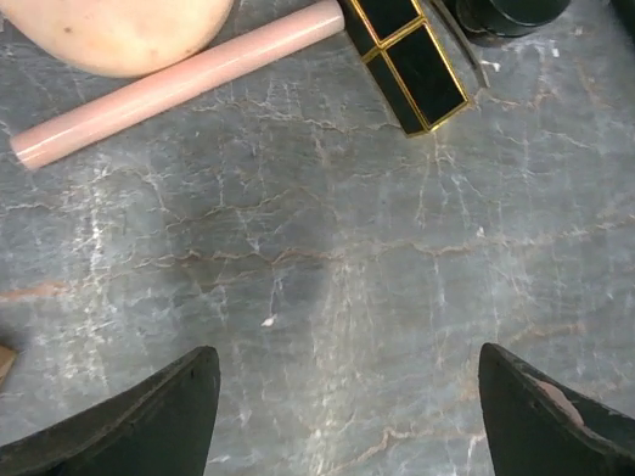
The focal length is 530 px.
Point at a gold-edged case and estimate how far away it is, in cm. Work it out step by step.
Location: (404, 57)
Opposite edges: (371, 73), (436, 38)
Apparent size = √((436 - 371)² + (73 - 38)²) = 74 px
Actual size ≈ 2.9 cm
Depth = focal length · actual size / apparent size = 530 · 2.9 / 74 = 20.8 cm
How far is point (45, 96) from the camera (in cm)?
19.0
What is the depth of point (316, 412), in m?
0.241
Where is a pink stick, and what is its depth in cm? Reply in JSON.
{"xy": [249, 51], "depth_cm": 19.6}
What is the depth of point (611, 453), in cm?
7.5
